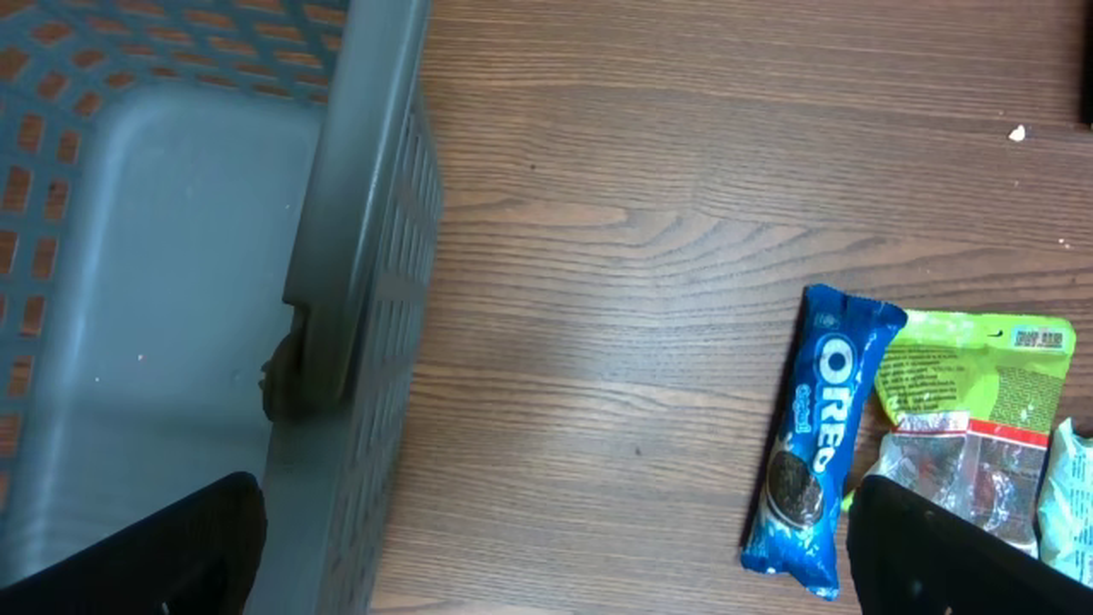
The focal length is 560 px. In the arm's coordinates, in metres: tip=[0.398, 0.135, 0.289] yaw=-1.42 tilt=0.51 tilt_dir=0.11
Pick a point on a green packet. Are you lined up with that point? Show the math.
Green packet: at (974, 368)
Going straight down, the gripper lands at: (539, 379)
Error right in the picture ≈ 0.290 m
Error up in the picture ≈ 0.011 m
Picture right, in the arm's axes = (cos(yaw), sin(yaw)) = (cos(-1.42), sin(-1.42)) = (0.150, -0.989)
Picture up, in the arm's axes = (-sin(yaw), cos(yaw)) = (0.989, 0.150)
Move = error right × picture right + error up × picture up = 0.290 × (0.150, -0.989) + 0.011 × (0.989, 0.150) = (0.054, -0.285) m
New position = tip + move = (0.398, 0.135) + (0.054, -0.285) = (0.452, -0.150) m
Distance to move = √(0.054² + (-0.285)²) = 0.290 m
Lined up (within 0.02 m)? 0.290 ≥ 0.02, so no
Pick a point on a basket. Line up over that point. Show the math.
Basket: at (222, 173)
Going straight down, the gripper lands at: (539, 379)
Error right in the picture ≈ -0.220 m
Error up in the picture ≈ 0.141 m
Picture right, in the arm's axes = (cos(yaw), sin(yaw)) = (cos(-1.42), sin(-1.42)) = (0.150, -0.989)
Picture up, in the arm's axes = (-sin(yaw), cos(yaw)) = (0.989, 0.150)
Move = error right × picture right + error up × picture up = -0.220 × (0.150, -0.989) + 0.141 × (0.989, 0.150) = (0.106, 0.239) m
New position = tip + move = (0.398, 0.135) + (0.106, 0.239) = (0.504, 0.374) m
Distance to move = √(0.106² + 0.239²) = 0.261 m
Lined up before moving (within 0.02 m)? 0.261 ≥ 0.02, so no
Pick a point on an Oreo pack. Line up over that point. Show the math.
Oreo pack: at (851, 323)
Going straight down, the gripper lands at: (539, 379)
Error right in the picture ≈ 0.206 m
Error up in the picture ≈ 0.039 m
Picture right, in the arm's axes = (cos(yaw), sin(yaw)) = (cos(-1.42), sin(-1.42)) = (0.150, -0.989)
Picture up, in the arm's axes = (-sin(yaw), cos(yaw)) = (0.989, 0.150)
Move = error right × picture right + error up × picture up = 0.206 × (0.150, -0.989) + 0.039 × (0.989, 0.150) = (0.069, -0.198) m
New position = tip + move = (0.398, 0.135) + (0.069, -0.198) = (0.467, -0.063) m
Distance to move = √(0.069² + (-0.198)²) = 0.210 m
Lined up before moving (within 0.02 m)? 0.210 ≥ 0.02, so no
